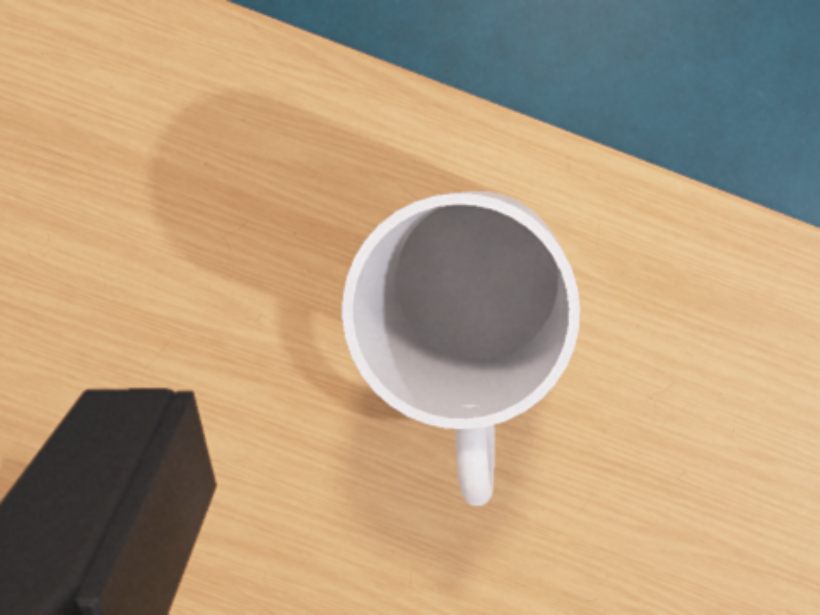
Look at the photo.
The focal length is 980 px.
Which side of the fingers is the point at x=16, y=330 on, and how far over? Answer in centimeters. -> 20 to the left
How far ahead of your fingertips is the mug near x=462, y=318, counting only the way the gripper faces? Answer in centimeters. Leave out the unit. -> 25
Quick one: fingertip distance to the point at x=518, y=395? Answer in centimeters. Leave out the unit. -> 21
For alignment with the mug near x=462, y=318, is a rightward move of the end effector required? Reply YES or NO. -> NO
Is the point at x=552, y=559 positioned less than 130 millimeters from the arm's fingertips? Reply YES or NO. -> NO
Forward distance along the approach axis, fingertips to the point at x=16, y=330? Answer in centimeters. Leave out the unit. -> 25
